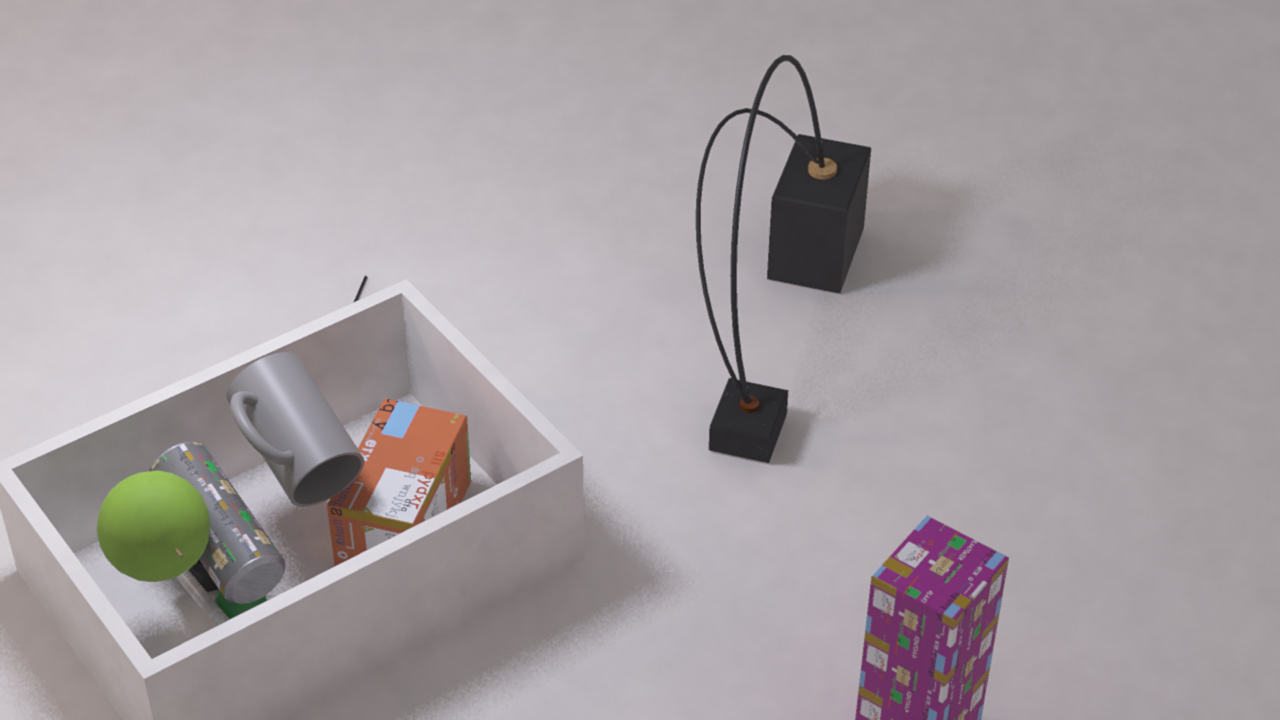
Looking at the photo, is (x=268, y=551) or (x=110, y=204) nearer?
(x=268, y=551)

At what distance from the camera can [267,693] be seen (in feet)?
5.568

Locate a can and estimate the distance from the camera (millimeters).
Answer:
(231, 527), 1736 millimeters

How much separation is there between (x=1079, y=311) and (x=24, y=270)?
978 millimetres

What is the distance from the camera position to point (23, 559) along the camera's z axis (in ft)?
5.887

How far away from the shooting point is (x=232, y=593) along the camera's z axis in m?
1.726

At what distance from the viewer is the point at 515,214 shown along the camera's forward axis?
2176 millimetres

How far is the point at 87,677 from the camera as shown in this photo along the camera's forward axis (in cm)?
175.6

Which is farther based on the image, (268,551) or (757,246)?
(757,246)

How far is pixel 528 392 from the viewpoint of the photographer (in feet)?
6.544

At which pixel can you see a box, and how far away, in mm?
[401, 477], 1803 mm

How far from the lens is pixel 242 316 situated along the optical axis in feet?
6.778

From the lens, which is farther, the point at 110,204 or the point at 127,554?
the point at 110,204

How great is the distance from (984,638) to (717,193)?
2.323 ft

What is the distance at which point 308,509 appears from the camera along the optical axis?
6.184ft

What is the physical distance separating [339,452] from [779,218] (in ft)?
1.695

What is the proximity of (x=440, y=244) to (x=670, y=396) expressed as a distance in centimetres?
29.9

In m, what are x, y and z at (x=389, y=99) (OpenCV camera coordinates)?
(-0.256, -0.266, 2.311)

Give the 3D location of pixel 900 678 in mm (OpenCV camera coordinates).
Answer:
(185, 227, 1612)
